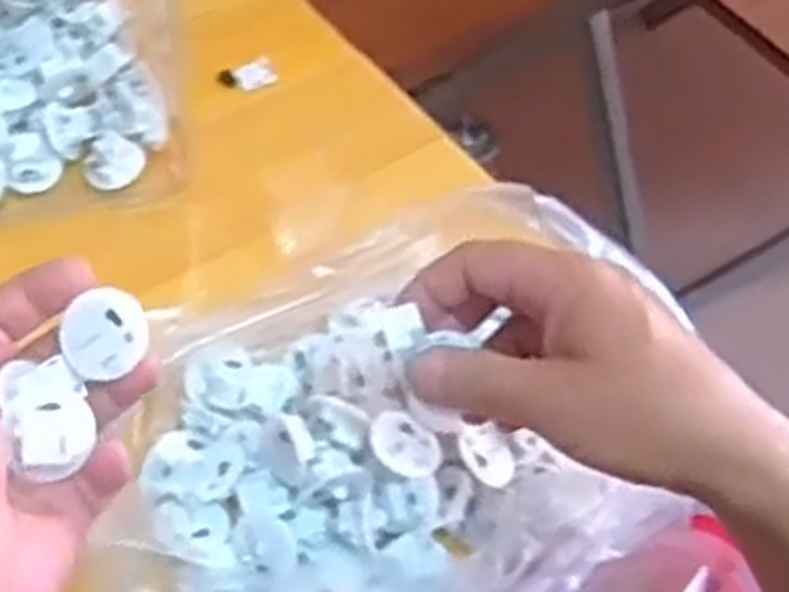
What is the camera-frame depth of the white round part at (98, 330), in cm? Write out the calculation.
Edges: (103, 287), (103, 384)
Real size across the view ≈ 3.6 cm
Size in pixels = 384 − 287 = 97 px
Focal length ≈ 1200 px
Distance from the camera = focal length × real size ÷ size in pixels = 1200 × 3.6 ÷ 97 = 44.5 cm
